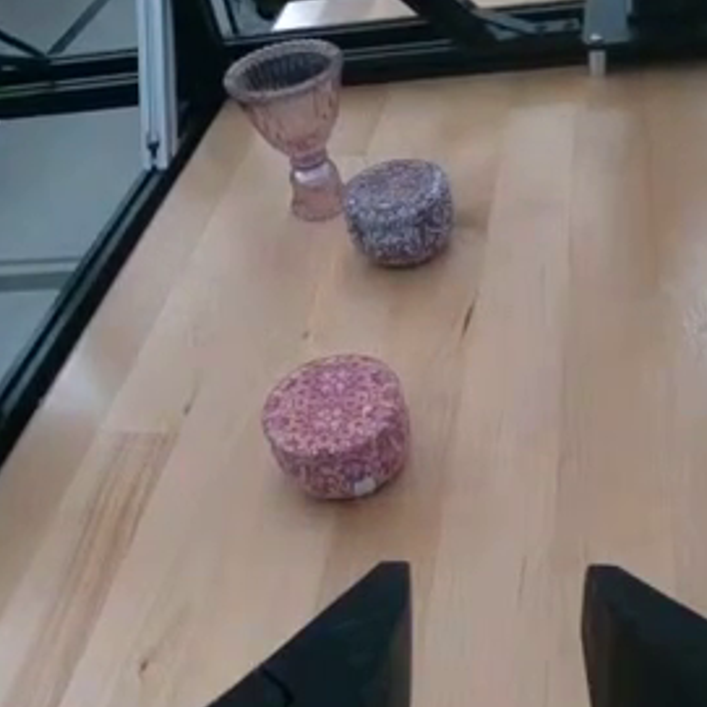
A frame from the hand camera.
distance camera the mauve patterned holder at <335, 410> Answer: 36.1 cm
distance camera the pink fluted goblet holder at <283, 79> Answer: 51.1 cm
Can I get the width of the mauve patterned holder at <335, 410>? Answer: 5.8 cm
